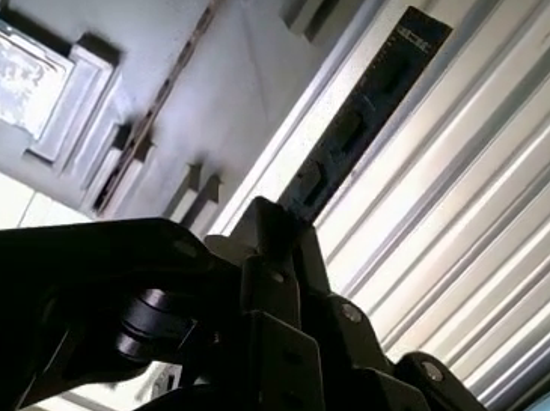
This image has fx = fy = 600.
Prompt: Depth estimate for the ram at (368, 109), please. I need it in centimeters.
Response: 13.5 centimeters.

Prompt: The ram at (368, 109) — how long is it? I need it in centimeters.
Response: 5.5 centimeters.

